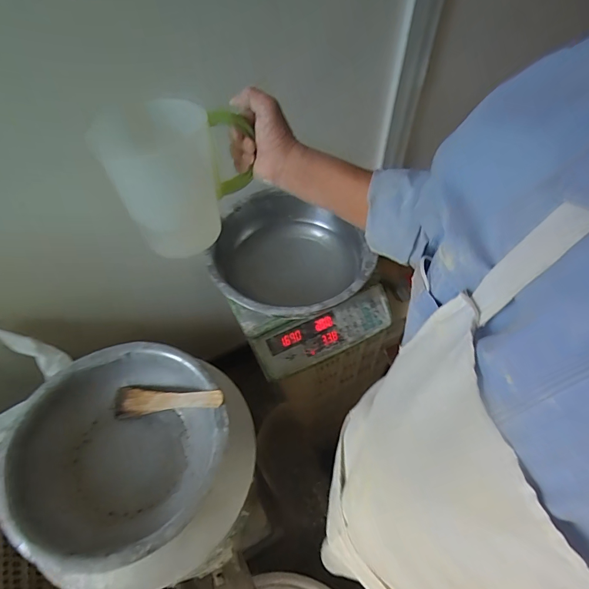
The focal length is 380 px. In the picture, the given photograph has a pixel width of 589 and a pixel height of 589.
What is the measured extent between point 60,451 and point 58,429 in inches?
1.27

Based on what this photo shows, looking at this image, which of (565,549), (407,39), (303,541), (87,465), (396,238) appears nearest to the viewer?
(565,549)

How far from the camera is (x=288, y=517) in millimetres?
1169

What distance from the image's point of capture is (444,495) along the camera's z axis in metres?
0.240

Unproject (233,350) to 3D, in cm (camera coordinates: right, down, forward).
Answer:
(-21.1, 19.3, 132.0)

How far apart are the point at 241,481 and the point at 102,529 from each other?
0.198 m

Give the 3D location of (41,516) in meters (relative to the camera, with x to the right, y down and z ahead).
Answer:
(-0.335, 0.295, 0.508)

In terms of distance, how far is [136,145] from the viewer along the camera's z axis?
0.412 metres

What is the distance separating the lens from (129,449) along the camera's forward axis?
613 mm

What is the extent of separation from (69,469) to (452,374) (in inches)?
23.34

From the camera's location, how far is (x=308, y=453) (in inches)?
48.81

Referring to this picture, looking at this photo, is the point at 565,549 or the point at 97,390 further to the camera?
the point at 97,390

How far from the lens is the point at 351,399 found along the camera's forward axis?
1.163 metres

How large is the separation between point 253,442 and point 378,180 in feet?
1.474

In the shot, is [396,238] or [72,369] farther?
[72,369]

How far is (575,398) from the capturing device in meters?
0.164

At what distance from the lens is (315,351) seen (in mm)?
818

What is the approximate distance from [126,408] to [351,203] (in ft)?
1.594

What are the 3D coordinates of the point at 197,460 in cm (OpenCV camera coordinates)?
(-14.7, 25.3, 58.4)

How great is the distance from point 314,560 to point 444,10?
1432 mm

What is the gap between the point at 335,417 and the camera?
3.950ft

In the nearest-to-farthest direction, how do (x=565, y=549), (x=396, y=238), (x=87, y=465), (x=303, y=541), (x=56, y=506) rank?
(x=565, y=549) < (x=396, y=238) < (x=56, y=506) < (x=87, y=465) < (x=303, y=541)

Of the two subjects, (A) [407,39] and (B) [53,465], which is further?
(A) [407,39]
